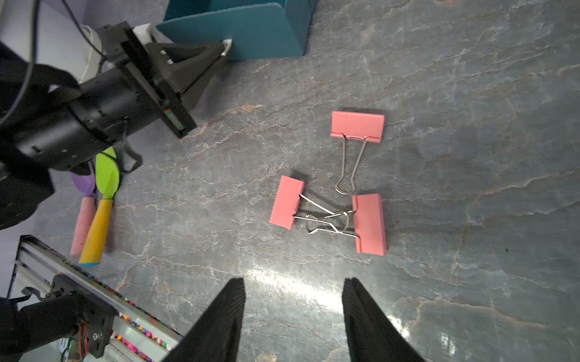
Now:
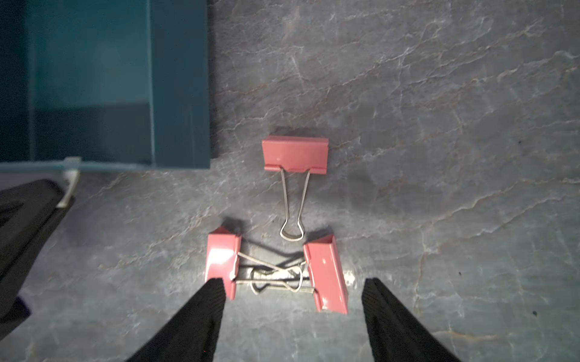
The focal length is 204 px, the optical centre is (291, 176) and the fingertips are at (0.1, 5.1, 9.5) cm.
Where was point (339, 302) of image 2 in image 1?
[378, 253]
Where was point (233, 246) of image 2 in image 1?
[297, 189]
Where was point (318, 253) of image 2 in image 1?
[365, 205]
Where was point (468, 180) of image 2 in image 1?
[520, 161]
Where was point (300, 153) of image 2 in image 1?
[361, 124]
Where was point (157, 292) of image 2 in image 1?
[235, 221]
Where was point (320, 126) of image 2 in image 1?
[380, 108]
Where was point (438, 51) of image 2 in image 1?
[494, 51]
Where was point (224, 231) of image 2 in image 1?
[292, 178]
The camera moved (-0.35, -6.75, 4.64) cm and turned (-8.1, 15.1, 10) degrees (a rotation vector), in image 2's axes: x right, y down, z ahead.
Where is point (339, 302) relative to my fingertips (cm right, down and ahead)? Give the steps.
Same point in image 1: (378, 253)
Lens distortion: small
Corrected for the turn = (378, 253) rotated by (8.1, -15.1, -10) degrees = (326, 207)
Parallax in y = 207 - 302 = -95 px
Pixels from centre = 207 - 176 = 31 px
Depth = (focal length * move down - pixels from centre * move ahead) / parallax = (204 * (-6.75) - 31 * 4.64) / (-95) = (-1377 - 143.84) / (-95) = -1520.84 / (-95) = 16.0 cm
Right of the camera ≈ 3.8 cm
Down from the camera ≈ 9.3 cm
Offset = (right, down, depth) - fingertips = (3.8, 9.3, 16.0) - (0.1, 5.1, 9.5) = (3.7, 4.2, 6.5) cm
Between the fingers? no
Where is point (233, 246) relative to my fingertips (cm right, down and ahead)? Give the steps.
Same point in image 1: (297, 189)
Lens distortion: small
Corrected for the turn = (297, 189) rotated by (8.1, -15.1, -10) degrees = (242, 164)
Parallax in y = 164 - 246 = -82 px
Pixels from centre = 164 - 176 = -12 px
Depth = (focal length * move down - pixels from centre * move ahead) / parallax = (204 * (-6.75) - (-12) * 4.64) / (-82) = (-1377 - (-55.68)) / (-82) = -1321.32 / (-82) = 16.1 cm
Right of the camera ≈ -4.6 cm
Down from the camera ≈ 5.2 cm
Offset = (right, down, depth) - fingertips = (-4.6, 5.2, 16.1) - (0.1, 5.1, 9.5) = (-4.7, 0.1, 6.6) cm
Between the fingers? no
